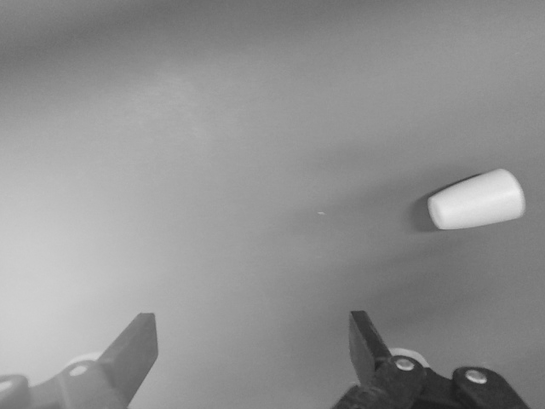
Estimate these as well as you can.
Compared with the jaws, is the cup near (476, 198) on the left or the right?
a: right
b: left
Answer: a: right
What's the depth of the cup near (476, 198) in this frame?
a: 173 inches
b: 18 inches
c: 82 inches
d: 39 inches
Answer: b: 18 inches
